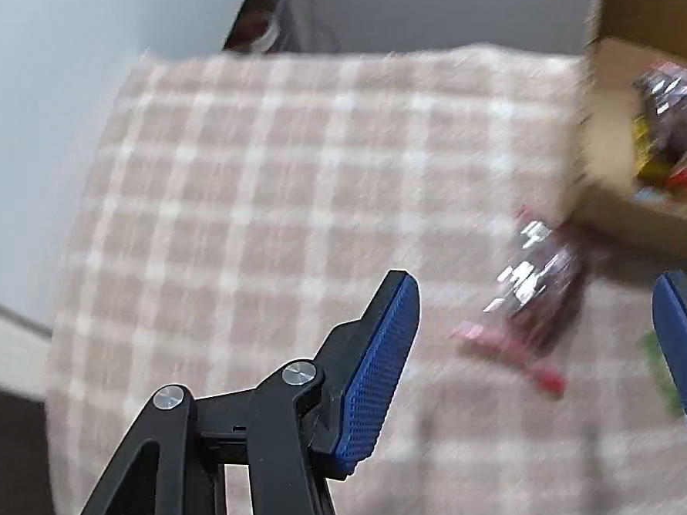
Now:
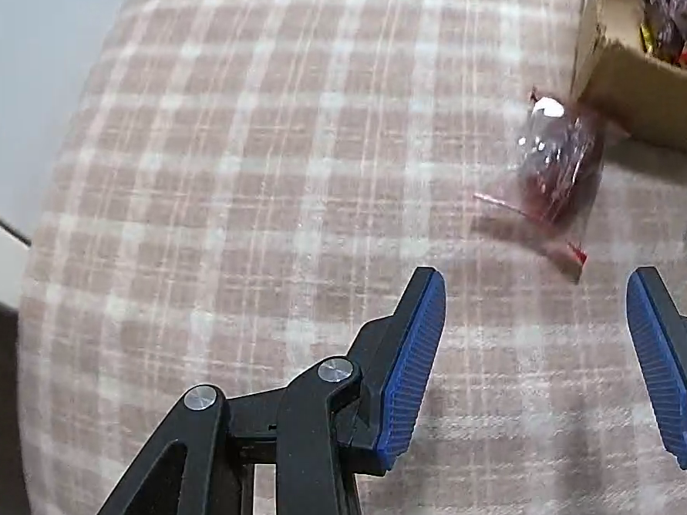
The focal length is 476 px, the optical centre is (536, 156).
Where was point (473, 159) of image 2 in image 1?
[459, 280]
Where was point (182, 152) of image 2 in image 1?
[184, 263]
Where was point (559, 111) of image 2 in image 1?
[545, 235]
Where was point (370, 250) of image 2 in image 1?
hidden
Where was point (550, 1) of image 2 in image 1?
[543, 95]
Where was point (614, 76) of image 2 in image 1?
[598, 207]
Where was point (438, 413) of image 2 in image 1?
out of view
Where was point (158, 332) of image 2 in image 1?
hidden
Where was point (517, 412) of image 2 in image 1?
out of view
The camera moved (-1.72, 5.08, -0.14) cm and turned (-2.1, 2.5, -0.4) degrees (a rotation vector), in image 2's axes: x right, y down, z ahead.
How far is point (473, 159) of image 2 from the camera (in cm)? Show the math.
Match in image 1: (459, 280)
Lens distortion: small
With the camera's turn undone = (459, 280) rotated by (2.1, -2.5, 0.4) degrees = (437, 262)
Disparity in y = 262 − 159 = 103 px
Pixels from centre = 262 − 156 = 106 px
Depth = (focal length × move down − pixels from centre × move ahead) ÷ disparity = (476 × 5.08 − 106 × (-0.14)) ÷ 103 = (2418.08 − (-14.84)) ÷ 103 = 2432.92 ÷ 103 = 23.6 cm
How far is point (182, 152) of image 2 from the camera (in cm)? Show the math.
Match in image 1: (184, 263)
Lens distortion: too large to triangulate
Depth by eye ≈ 19.0 cm
